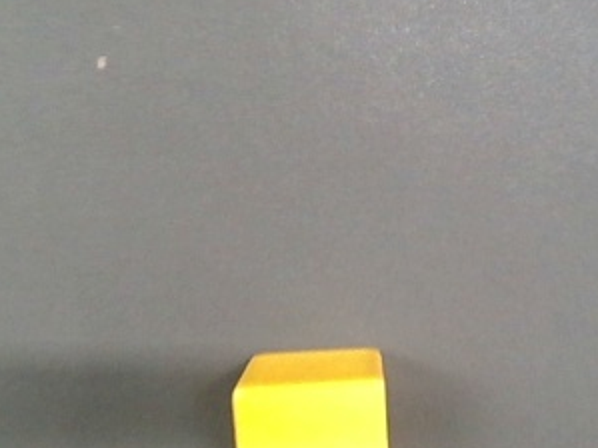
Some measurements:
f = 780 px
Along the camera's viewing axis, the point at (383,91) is 29.0cm out.
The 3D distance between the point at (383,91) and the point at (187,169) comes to 7.8cm.
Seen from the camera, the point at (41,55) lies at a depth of 29.6cm.
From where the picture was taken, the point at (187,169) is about 29.5cm away.
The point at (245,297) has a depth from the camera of 29.6cm.
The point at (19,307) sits 30.1cm from the camera.
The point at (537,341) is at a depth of 29.0cm.
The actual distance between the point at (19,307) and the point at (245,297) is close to 8.7cm.
